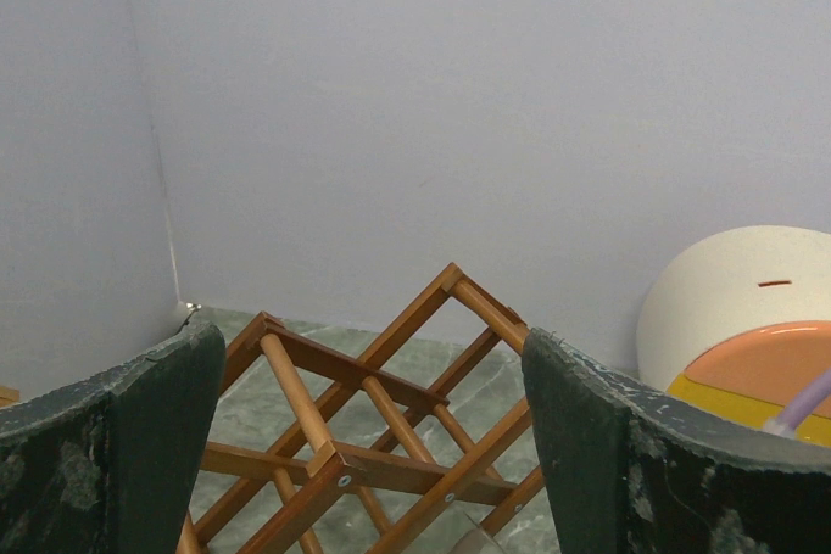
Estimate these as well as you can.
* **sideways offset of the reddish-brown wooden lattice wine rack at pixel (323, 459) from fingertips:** left 30 millimetres
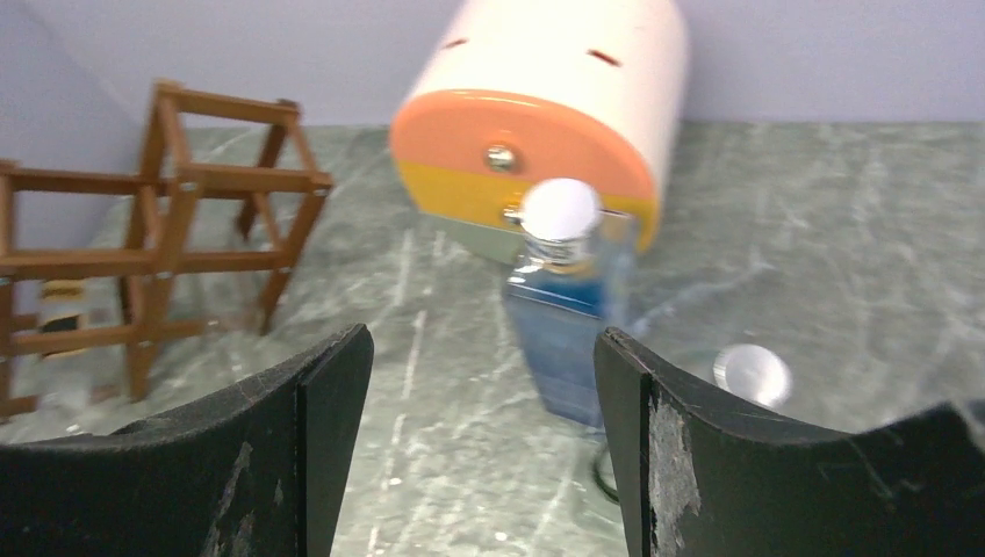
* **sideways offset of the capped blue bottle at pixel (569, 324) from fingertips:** right 40 millimetres
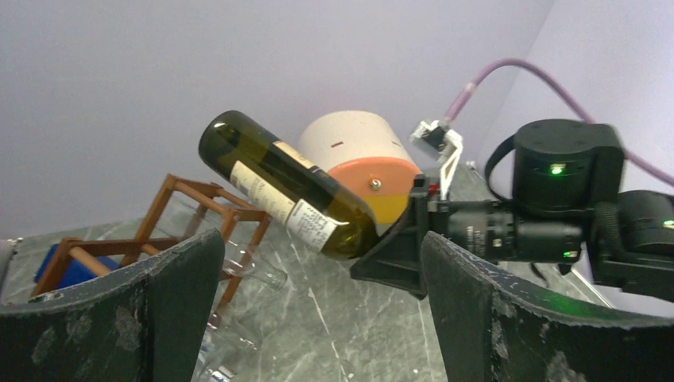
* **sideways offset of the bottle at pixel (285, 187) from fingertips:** left 48 millimetres
